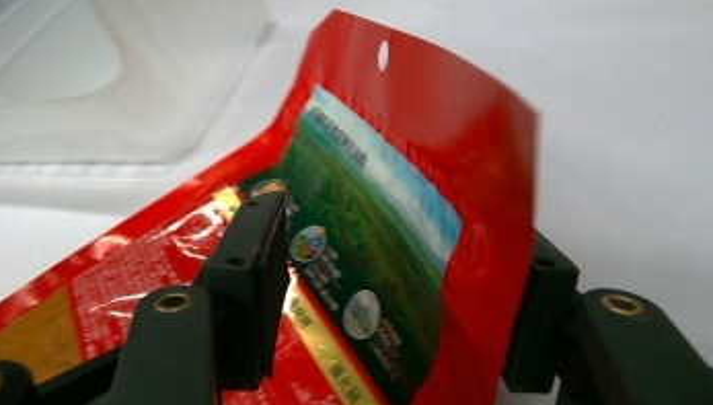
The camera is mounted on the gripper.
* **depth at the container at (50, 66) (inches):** 9.0
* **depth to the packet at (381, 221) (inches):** 5.2
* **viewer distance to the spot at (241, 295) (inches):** 2.8
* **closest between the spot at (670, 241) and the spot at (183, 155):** spot at (670, 241)
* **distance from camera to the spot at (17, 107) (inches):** 8.2
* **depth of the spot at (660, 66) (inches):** 6.3
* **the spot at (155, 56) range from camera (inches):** 7.5
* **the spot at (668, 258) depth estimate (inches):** 4.7
